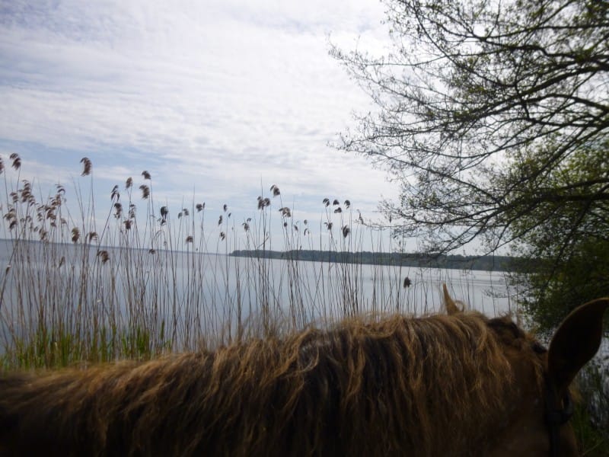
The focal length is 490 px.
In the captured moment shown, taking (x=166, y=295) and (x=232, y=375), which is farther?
(x=166, y=295)

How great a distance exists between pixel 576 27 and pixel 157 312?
4.23 metres

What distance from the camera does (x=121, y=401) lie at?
2.97 ft

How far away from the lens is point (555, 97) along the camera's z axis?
4.05 m

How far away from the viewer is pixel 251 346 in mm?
1050

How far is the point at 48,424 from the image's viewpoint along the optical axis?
0.86m

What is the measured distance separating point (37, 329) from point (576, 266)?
4816 mm

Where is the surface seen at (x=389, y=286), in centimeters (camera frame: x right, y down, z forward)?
(86, 59, 496)

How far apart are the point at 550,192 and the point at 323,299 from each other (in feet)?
7.47

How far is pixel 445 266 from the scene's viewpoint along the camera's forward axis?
15.4 feet

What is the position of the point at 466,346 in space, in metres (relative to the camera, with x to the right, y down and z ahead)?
(0.37, 0.27, 1.10)

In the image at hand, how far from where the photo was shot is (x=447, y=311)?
1.42 metres

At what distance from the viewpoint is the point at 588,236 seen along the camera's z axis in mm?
4375

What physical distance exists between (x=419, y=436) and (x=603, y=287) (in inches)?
162

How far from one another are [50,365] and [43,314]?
604mm

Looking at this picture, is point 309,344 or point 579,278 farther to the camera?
point 579,278

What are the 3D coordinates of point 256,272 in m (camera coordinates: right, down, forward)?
(-0.48, 0.43, 4.84)

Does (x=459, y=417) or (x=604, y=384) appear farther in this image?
(x=604, y=384)

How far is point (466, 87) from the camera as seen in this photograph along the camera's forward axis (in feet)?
13.6

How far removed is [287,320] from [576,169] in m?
4.09

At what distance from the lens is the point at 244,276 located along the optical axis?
17.3ft
